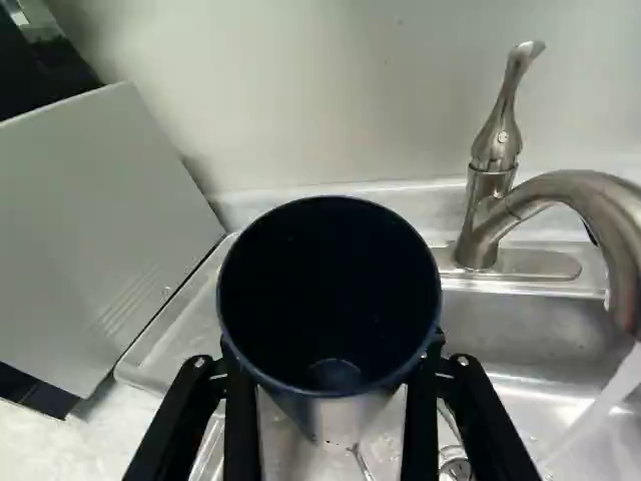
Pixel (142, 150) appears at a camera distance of 36 cm.
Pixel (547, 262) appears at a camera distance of 33 cm.
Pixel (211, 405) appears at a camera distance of 12 cm.
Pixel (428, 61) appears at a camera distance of 30 cm.
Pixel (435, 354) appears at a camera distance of 13 cm.
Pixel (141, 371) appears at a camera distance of 35 cm.
